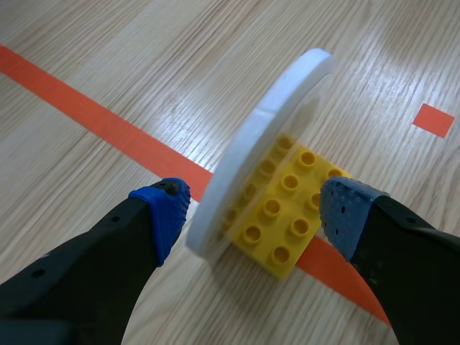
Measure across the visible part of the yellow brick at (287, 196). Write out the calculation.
Actual size ≈ 6.2 cm
Edge pixels: (251, 256), (314, 153)
Size in the image = √((314 − 251)² + (256 − 153)²) = 121 px
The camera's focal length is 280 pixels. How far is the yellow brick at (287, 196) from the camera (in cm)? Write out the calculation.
Distance from the camera = focal length × actual size ÷ size in the image = 280 × 6.2 ÷ 121 = 14.3 cm
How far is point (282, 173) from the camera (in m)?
0.146
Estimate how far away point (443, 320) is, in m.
0.076
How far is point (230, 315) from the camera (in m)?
0.143
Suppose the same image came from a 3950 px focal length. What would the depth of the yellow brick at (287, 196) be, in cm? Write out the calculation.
Distance from the camera = focal length × actual size ÷ size in the image = 3950 × 6.2 ÷ 121 = 202.4 cm
